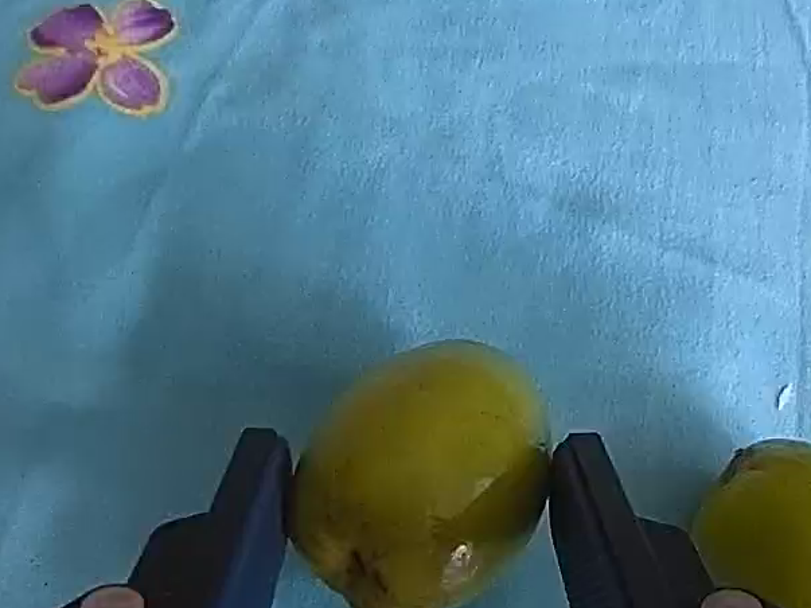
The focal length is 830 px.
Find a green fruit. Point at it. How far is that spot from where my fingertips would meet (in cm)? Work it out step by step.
Where the fingertips would meet: at (410, 450), depth ~ 13.1 cm
Green fruit: at (422, 478), depth ~ 11.1 cm
Ahead = object depth - fingertip depth = 11.1 - 13.1 = -2.0 cm
Right of the fingertips ~ 0.2 cm
Down from the fingertips ~ -0.1 cm
Total distance = sqrt(ahead**2 + right**2 + down**2) = sqrt((-2.0)**2 + 0.2**2 + (-0.1)**2) = 2.0 cm
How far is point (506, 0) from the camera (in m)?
0.228
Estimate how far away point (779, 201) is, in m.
0.205
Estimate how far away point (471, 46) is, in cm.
21.6
